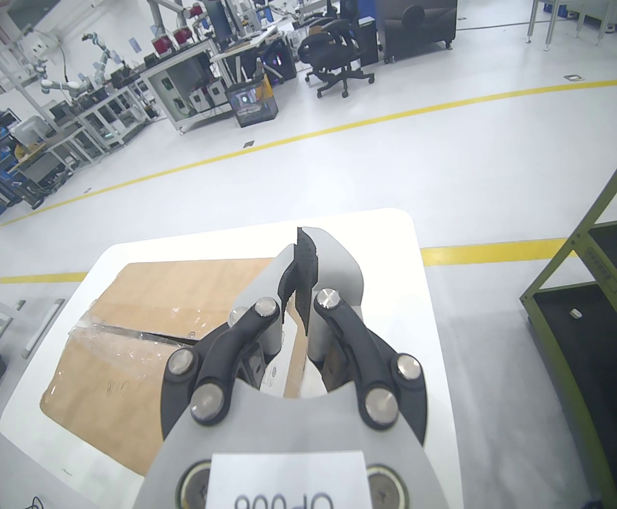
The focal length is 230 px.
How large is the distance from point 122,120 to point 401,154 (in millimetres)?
4951

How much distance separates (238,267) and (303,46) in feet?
11.004

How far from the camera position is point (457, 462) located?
0.798 feet

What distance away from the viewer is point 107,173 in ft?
10.566

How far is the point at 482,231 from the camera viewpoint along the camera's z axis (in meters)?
1.052

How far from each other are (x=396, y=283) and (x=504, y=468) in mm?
738

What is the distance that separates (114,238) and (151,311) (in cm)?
227.0

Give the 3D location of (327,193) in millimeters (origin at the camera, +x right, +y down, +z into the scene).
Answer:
(165, -348, 1553)

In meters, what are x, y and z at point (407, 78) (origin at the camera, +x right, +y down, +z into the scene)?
(1.080, -1.727, 2.281)

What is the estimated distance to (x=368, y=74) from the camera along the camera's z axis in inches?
94.10

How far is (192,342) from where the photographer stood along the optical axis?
0.258 m

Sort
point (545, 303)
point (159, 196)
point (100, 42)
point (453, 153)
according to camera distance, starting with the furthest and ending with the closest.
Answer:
point (100, 42), point (159, 196), point (453, 153), point (545, 303)

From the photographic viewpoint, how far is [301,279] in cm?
10.8

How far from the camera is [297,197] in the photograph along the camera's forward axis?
1.618 meters

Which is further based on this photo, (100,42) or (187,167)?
(100,42)

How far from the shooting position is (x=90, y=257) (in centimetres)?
194.2

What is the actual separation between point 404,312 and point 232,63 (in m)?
3.250

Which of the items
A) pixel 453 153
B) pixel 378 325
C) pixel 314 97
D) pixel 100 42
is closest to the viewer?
pixel 378 325

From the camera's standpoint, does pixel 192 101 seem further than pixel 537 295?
Yes

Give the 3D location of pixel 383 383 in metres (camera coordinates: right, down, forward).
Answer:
(0.022, 0.037, 0.060)

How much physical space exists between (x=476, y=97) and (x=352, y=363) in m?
2.497

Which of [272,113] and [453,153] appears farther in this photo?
[272,113]

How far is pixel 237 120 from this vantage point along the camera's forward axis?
268.6 centimetres
